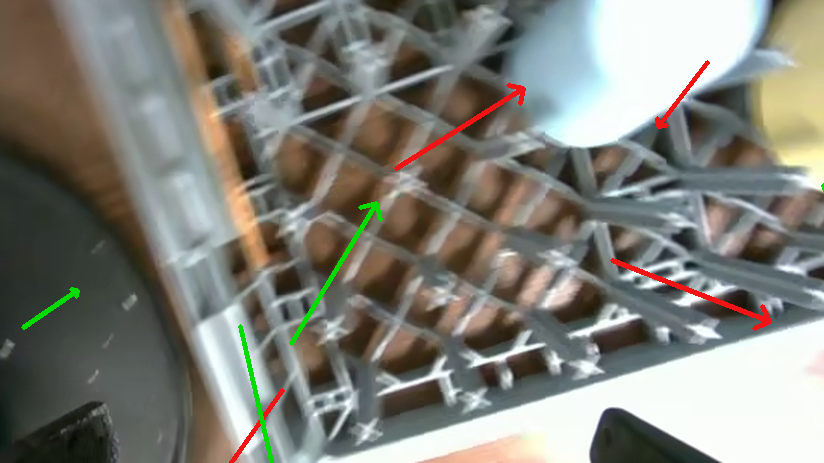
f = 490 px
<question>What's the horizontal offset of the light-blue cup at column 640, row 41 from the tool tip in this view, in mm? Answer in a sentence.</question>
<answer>Measured sideways from the fingers, the position of the light-blue cup at column 640, row 41 is 101 mm right.</answer>
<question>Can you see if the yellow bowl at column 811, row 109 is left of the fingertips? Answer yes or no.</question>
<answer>no</answer>
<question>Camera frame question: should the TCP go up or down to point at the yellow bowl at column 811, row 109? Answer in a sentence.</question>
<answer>For the fingers to point right at the yellow bowl at column 811, row 109, the wrist-cam view says move up.</answer>
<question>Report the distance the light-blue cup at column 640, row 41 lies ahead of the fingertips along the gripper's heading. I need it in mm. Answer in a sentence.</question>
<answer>Counting only the direction the gripper points, the light-blue cup at column 640, row 41 is ahead of the jaw tips by 113 mm.</answer>
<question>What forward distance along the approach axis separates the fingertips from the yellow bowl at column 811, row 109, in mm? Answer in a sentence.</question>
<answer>To be level with the yellow bowl at column 811, row 109, the gripper must still advance 157 mm.</answer>
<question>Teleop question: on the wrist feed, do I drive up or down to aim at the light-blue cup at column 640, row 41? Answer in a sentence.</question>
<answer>In my own camera frame, to point at the light-blue cup at column 640, row 41 I have to go up.</answer>
